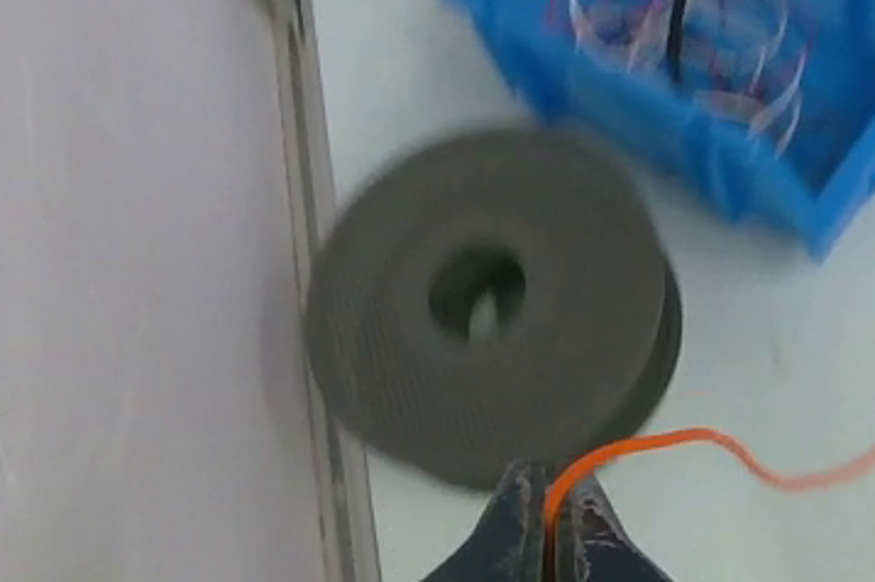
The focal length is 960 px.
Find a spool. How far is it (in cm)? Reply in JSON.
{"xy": [492, 309], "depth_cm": 53.3}
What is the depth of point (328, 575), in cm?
59.0
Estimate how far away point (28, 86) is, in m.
0.446
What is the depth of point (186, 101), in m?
0.581
